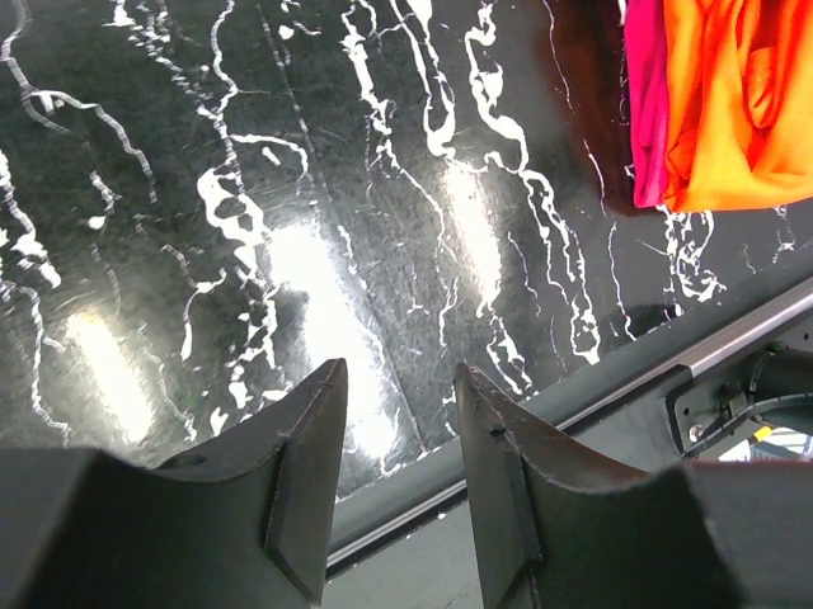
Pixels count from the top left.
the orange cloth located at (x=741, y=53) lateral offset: right: 18.9 cm
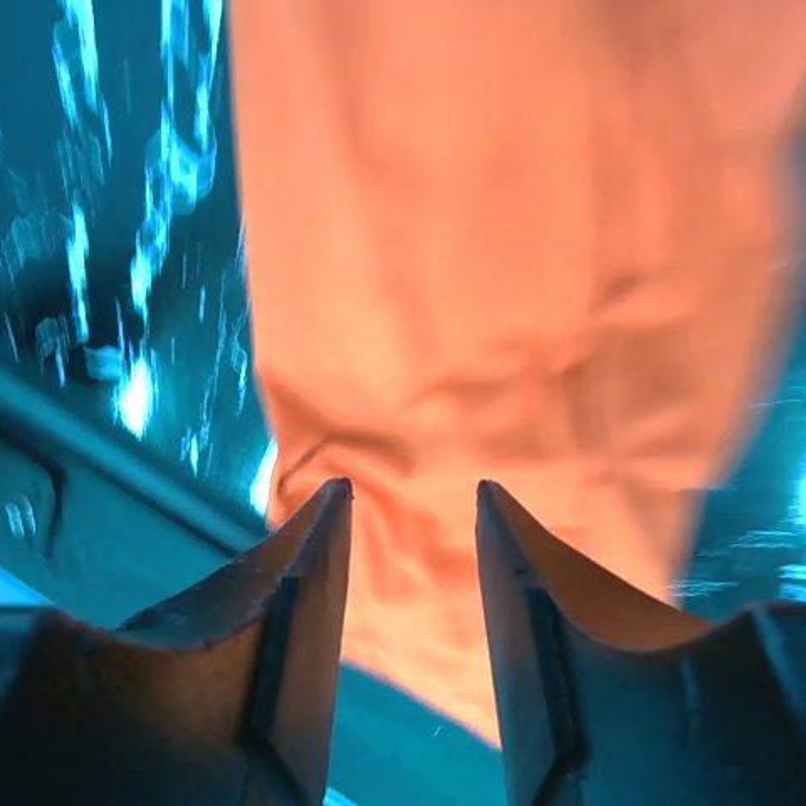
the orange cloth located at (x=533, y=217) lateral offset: right: 4.0 cm
